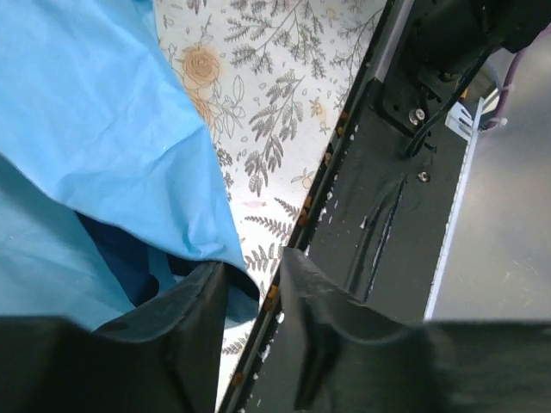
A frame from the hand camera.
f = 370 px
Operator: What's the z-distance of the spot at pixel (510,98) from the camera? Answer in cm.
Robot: 41.7
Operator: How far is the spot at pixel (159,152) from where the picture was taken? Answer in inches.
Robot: 7.6
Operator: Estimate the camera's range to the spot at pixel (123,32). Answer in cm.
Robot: 20.0
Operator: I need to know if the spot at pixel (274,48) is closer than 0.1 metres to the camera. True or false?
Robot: false
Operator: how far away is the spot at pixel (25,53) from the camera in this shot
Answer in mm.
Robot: 184
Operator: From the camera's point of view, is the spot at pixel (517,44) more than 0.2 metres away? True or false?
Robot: true
